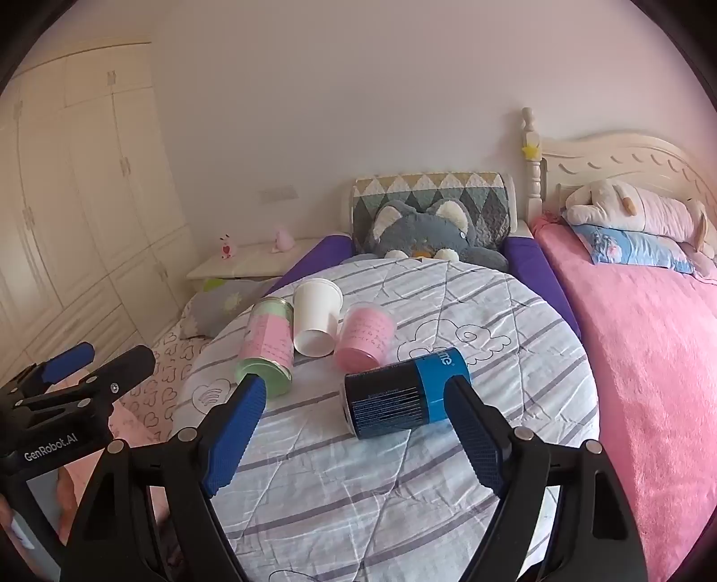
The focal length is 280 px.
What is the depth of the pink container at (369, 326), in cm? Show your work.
Physical span ≈ 5.8 cm
Opposite edges: (340, 332), (390, 346)
Apparent span = √((390 - 340)² + (346 - 332)²) = 52 px
Depth = focal length · physical span / apparent span = 280 · 5.8 / 52 = 31.2 cm
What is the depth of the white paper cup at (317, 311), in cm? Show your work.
Physical span ≈ 10.9 cm
Opposite edges: (317, 278), (317, 357)
Apparent span = 357 - 278 = 79 px
Depth = focal length · physical span / apparent span = 280 · 10.9 / 79 = 38.6 cm
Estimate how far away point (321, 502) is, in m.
0.191
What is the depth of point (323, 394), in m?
0.300
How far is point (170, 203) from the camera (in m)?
1.632
